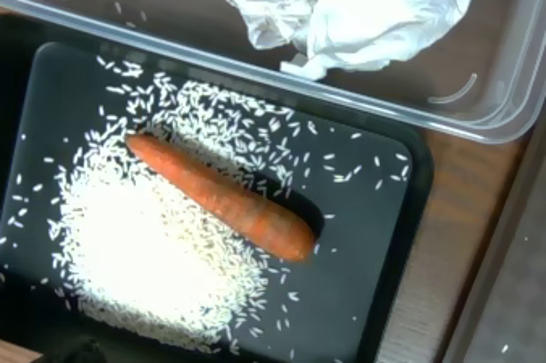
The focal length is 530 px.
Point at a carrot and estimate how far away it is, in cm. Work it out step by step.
Location: (257, 218)
Edge pixels: (129, 147), (311, 249)
Size in pixels = √((311 - 129)² + (249 - 147)²) = 209 px
Actual size ≈ 12.7 cm
Depth = focal length · actual size / size in pixels = 530 · 12.7 / 209 = 32.2 cm
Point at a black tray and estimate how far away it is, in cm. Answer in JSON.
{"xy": [34, 79], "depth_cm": 33.3}
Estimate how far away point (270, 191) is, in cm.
32.4
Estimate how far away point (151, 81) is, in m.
0.325
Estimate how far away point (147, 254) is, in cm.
33.5
